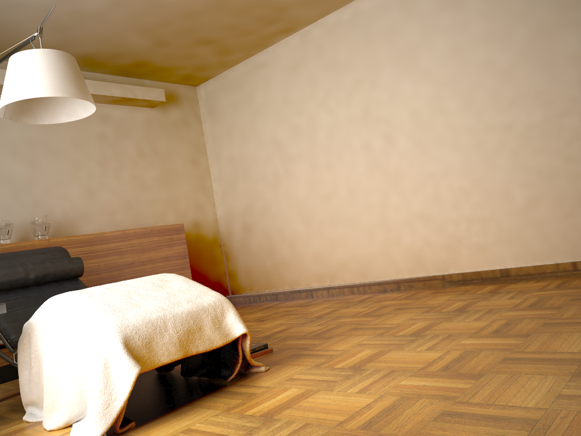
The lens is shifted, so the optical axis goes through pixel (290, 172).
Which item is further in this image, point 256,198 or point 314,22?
point 256,198

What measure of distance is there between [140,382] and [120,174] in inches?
105

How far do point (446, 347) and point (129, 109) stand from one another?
3948 millimetres

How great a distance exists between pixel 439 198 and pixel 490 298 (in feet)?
3.22

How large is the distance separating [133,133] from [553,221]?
12.4 feet

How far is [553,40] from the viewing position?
130 inches

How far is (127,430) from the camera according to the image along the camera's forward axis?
179cm

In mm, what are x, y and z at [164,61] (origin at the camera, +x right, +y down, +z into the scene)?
(-1226, -1080, 4866)

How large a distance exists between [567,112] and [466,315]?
154 cm

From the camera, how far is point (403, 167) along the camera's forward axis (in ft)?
13.2

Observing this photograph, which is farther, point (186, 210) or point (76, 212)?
point (186, 210)

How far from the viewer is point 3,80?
397 cm

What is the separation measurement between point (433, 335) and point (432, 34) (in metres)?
2.40

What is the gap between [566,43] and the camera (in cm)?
325

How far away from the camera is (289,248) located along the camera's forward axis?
16.0 feet

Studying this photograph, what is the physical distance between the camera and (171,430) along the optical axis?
1.71 m

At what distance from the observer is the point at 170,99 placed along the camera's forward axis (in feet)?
17.8

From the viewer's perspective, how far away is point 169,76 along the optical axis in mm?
5274

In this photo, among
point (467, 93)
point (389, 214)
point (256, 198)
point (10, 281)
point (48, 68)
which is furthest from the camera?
point (256, 198)

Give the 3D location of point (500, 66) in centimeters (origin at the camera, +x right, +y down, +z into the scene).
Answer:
(147, -75, 352)

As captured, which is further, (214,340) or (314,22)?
(314,22)

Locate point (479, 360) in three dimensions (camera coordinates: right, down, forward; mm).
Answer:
(699, 694, 1857)

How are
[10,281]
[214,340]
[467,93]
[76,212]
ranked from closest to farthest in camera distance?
[214,340] → [10,281] → [467,93] → [76,212]
